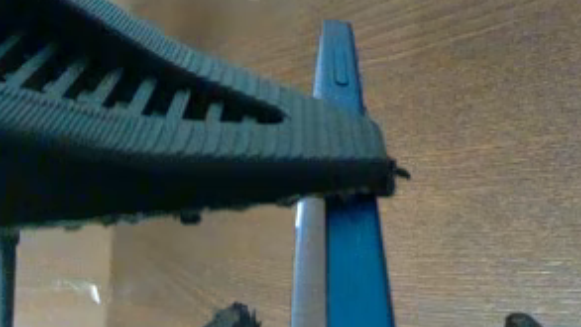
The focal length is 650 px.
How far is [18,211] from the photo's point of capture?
7.0cm

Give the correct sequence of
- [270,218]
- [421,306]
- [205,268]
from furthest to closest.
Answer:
[205,268]
[270,218]
[421,306]

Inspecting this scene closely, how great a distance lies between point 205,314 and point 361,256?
0.483 m

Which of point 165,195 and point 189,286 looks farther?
point 189,286

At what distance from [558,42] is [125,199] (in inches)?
8.68

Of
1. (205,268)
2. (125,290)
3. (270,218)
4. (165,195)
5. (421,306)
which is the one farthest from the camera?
(125,290)

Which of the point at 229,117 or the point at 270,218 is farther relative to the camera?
the point at 270,218

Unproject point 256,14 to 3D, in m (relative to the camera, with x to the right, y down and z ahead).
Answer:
(-0.025, -0.117, 0.504)

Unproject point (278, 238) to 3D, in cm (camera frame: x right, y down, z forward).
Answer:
(-0.6, 5.0, 44.6)

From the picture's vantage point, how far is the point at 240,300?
489 mm

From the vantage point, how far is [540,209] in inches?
9.84

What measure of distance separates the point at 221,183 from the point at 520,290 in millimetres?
214

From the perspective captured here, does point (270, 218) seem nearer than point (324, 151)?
No

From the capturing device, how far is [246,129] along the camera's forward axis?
0.265 ft

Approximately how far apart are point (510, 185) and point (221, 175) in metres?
0.214

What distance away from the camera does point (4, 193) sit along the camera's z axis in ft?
0.224

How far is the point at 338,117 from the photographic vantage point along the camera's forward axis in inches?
3.54

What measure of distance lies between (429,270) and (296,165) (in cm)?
24.4

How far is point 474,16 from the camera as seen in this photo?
29.0 cm

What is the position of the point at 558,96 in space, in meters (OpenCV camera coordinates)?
(0.107, -0.027, 0.245)

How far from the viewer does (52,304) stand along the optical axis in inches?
31.35

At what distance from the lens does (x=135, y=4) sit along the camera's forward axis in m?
0.827

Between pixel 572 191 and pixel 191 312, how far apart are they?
40.3 centimetres
